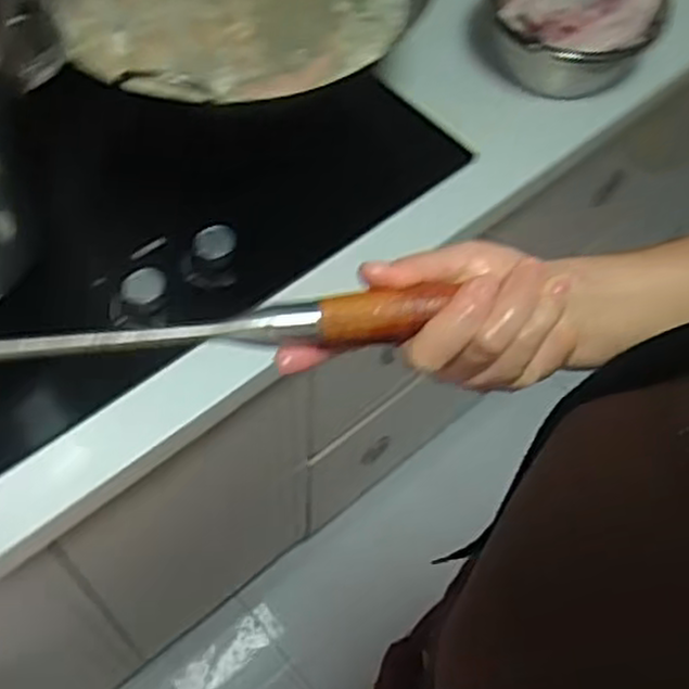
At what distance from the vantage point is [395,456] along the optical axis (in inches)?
55.71

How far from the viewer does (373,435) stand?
134.7cm

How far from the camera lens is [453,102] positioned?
3.238ft

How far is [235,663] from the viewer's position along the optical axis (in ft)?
4.670

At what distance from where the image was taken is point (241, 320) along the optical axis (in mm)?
383

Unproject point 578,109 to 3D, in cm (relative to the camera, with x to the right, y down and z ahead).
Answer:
(27.9, -28.0, 101.8)

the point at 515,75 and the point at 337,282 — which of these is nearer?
the point at 337,282

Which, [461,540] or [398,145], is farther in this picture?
[461,540]

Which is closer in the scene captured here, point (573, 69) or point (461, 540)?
point (573, 69)

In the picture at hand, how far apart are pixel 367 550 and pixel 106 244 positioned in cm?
86.1

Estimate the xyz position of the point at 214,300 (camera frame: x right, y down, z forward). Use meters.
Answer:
(-0.142, -0.048, 0.885)

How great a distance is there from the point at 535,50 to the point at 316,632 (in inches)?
40.40

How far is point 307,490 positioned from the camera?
1273mm

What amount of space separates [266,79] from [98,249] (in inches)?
10.14

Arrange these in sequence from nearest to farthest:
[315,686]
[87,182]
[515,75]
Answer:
[87,182] < [515,75] < [315,686]

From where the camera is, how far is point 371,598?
4.932 feet

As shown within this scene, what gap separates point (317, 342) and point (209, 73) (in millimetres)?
538

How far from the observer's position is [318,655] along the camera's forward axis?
1458 millimetres

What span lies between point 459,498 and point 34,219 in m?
0.999

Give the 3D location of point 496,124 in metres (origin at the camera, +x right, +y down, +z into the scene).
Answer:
(0.176, -0.257, 0.988)

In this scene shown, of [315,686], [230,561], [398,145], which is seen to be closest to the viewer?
[398,145]

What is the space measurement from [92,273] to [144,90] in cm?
24.4

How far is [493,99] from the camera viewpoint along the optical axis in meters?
1.001
